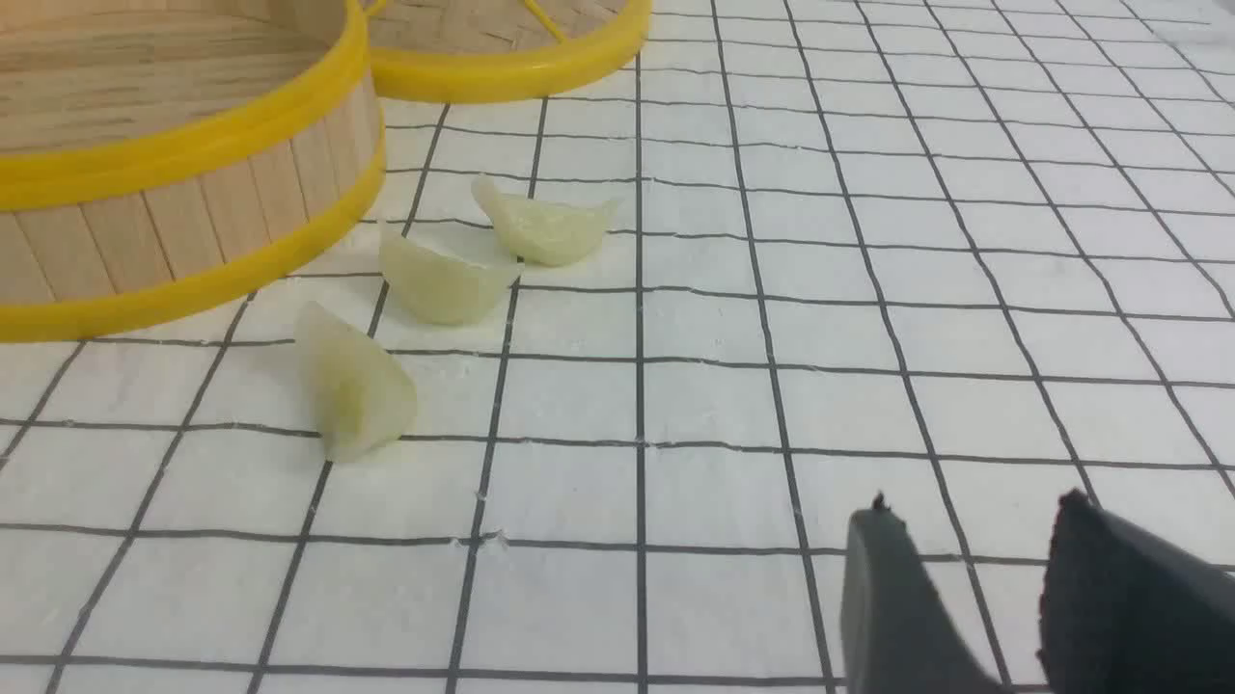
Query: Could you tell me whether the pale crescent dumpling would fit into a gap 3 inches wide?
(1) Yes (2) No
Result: 1
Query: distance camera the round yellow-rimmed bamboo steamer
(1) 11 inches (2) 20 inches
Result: 1
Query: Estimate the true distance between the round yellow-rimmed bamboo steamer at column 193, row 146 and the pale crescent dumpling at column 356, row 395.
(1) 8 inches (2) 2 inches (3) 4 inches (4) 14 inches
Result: 3
